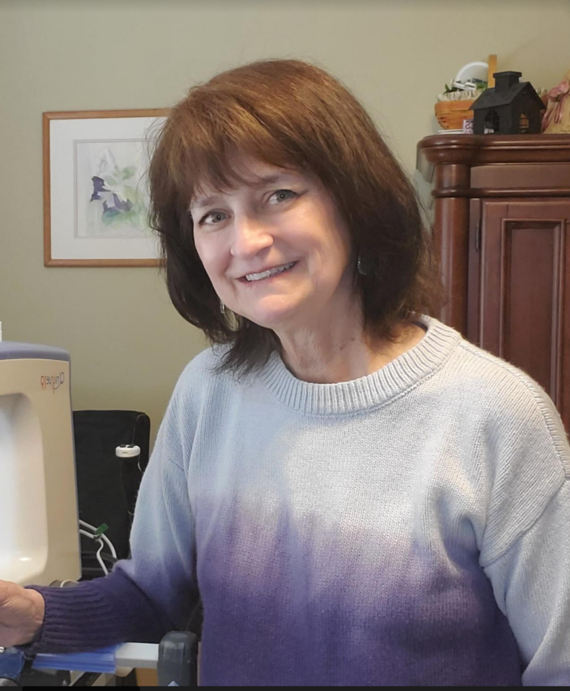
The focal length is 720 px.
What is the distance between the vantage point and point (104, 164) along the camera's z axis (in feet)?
7.13

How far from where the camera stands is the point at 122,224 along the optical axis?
218 cm

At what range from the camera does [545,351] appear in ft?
5.12

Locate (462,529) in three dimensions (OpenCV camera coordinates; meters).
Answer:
(0.19, 0.20, 0.77)

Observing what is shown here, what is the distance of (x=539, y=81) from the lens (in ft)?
6.64

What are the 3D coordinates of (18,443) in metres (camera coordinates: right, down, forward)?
(-0.41, 0.15, 1.12)

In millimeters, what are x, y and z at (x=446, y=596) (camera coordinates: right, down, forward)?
(171, 265, 765)

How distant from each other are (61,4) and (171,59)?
379 millimetres

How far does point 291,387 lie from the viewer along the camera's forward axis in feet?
2.93

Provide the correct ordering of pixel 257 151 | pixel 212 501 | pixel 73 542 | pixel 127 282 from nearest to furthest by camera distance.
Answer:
pixel 257 151
pixel 212 501
pixel 73 542
pixel 127 282

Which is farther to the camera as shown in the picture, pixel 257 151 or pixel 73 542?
pixel 73 542

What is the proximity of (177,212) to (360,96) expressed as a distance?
4.50 feet

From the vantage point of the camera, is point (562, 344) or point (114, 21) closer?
point (562, 344)

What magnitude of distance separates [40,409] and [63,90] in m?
1.41

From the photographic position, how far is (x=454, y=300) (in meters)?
1.54

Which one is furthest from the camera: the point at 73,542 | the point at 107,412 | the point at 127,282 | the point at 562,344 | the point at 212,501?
the point at 127,282

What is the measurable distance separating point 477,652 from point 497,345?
34.8 inches

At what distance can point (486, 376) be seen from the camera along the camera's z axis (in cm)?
79

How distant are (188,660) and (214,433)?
0.29 meters

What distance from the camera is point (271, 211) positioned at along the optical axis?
0.77 m

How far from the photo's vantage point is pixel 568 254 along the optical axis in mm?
1524

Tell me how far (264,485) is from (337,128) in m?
0.42

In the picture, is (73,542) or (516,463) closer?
(516,463)
